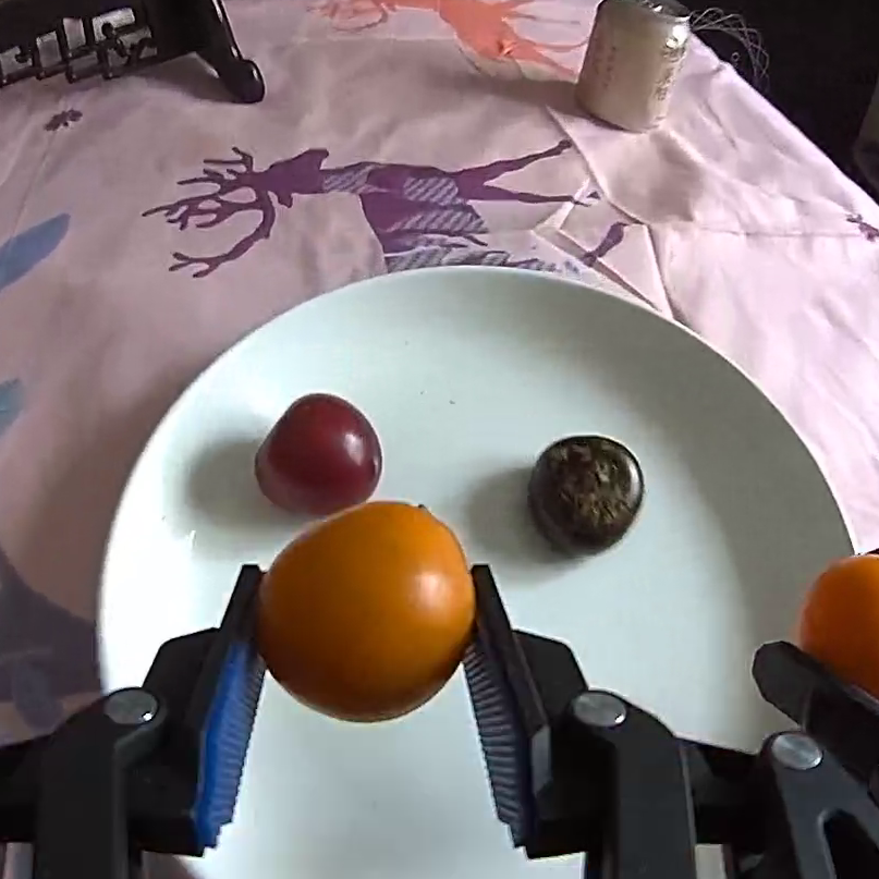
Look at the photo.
Q1. Tell me how far it is between the white plate at (x=364, y=853) and the dark brown fruit at (x=588, y=489). [mm] Just the number.
A1. 134

Q2. From this vantage point, how far off is the smooth orange fruit at (x=370, y=597) in mm? Just the number.
A2. 96

Q3. Give the depth of the drink can relative to the camera. [mm] Just the number.
A3. 348

